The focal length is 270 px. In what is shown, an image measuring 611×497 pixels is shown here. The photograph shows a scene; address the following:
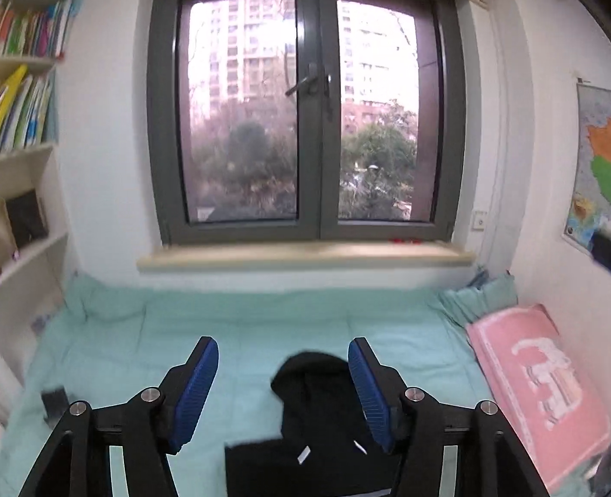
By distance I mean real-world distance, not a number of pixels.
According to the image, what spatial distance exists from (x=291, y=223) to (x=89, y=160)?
2.647 ft

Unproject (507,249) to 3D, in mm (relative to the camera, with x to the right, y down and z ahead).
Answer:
(800, -13, 829)

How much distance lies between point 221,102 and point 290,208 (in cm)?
47.6

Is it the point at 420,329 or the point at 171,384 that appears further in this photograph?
the point at 420,329

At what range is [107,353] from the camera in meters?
0.668

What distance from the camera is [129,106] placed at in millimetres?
640

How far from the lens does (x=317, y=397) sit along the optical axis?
24.27 inches

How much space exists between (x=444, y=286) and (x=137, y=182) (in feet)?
4.100

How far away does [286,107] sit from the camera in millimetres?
837

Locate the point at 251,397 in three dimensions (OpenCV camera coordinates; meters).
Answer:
(-0.142, 0.400, 0.628)

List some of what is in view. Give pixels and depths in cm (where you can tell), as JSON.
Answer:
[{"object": "black hooded jacket", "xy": [313, 472], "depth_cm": 43.1}, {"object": "bed", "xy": [247, 321], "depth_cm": 86.9}, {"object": "bookshelf", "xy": [11, 244]}, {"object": "windowsill", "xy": [303, 254], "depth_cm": 90.5}, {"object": "pink pillow", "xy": [537, 403]}]

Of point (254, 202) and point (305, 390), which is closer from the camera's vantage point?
point (305, 390)

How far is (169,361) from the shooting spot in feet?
2.297

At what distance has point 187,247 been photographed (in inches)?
37.24

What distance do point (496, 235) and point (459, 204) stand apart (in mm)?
209

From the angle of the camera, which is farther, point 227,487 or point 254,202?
point 254,202

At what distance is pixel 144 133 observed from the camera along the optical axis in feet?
2.478

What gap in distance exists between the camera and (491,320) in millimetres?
757
